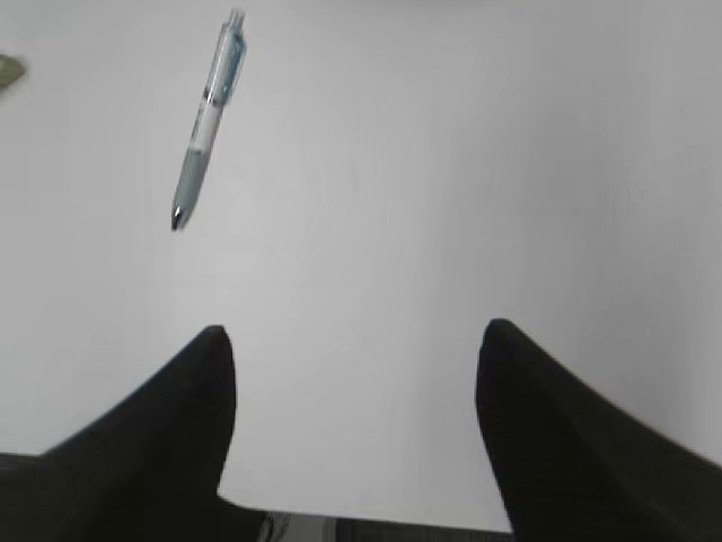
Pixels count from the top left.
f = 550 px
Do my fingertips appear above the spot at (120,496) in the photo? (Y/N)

Y

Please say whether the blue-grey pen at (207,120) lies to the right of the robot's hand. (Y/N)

N

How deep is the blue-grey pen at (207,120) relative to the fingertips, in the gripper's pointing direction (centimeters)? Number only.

25.1

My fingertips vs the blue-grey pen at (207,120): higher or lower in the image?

lower

